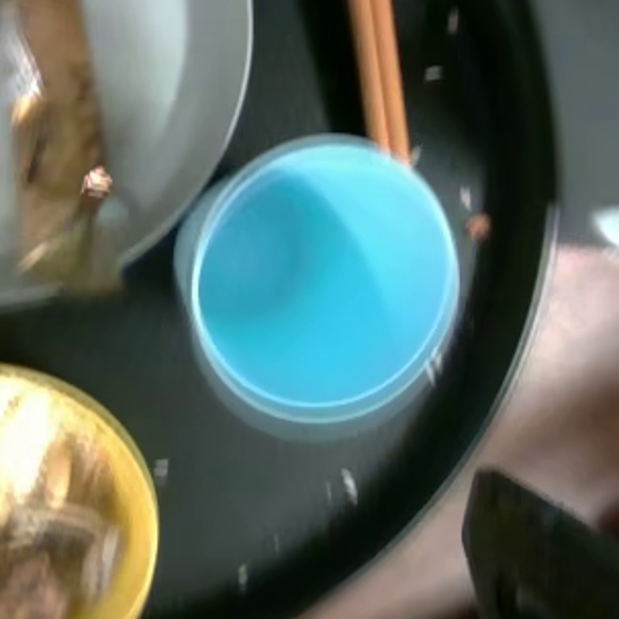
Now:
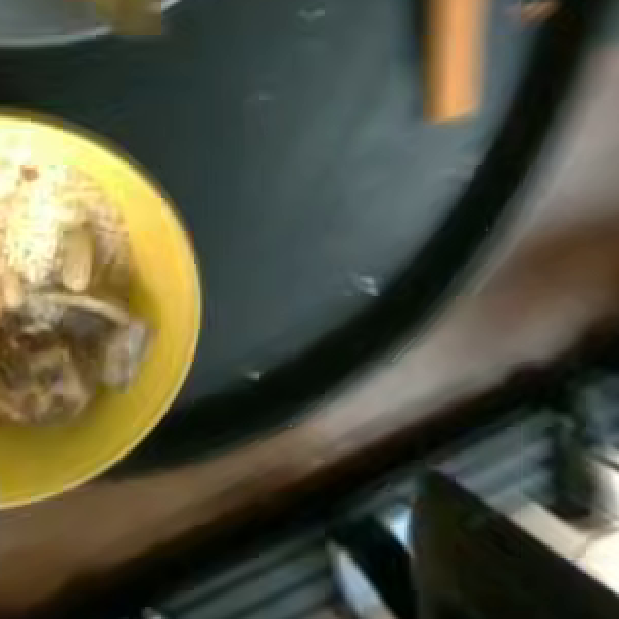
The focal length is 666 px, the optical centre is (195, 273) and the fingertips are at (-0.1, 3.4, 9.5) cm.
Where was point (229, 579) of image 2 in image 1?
out of view
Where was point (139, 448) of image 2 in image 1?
out of view
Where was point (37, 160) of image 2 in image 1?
[20, 394]
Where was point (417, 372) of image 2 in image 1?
[418, 571]
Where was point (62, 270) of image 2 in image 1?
[45, 486]
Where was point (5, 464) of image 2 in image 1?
out of view
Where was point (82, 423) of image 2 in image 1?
out of view
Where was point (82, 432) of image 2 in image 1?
out of view
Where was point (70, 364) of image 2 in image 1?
[46, 578]
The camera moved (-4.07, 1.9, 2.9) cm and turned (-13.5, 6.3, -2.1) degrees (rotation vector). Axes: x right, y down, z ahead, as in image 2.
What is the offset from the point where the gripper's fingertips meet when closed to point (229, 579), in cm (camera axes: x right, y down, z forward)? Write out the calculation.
In image 1: out of view, so can't triangulate
Depth: about 29.4 cm
Right of the camera = (x - centre x) * depth / focal length = (229 - 195) * 29.4 / 666 = 1.5 cm
Down from the camera = (y - centre y) * depth / focal length = (579 - 273) * 29.4 / 666 = 13.5 cm
Offset = (right, down, depth) - fingertips = (1.5, 13.5, 29.4) - (-0.1, 3.4, 9.5) = (1.6, 10.1, 19.9) cm
Between the fingers? no
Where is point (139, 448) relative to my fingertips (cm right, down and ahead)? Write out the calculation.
In image 1: out of view, so can't triangulate
Depth: about 26.0 cm
Right of the camera = (x - centre x) * depth / focal length = (139 - 195) * 26.0 / 666 = -2.2 cm
Down from the camera = (y - centre y) * depth / focal length = (448 - 273) * 26.0 / 666 = 6.8 cm
Offset = (right, down, depth) - fingertips = (-2.2, 6.8, 26.0) - (-0.1, 3.4, 9.5) = (-2.1, 3.4, 16.5) cm
Between the fingers? no
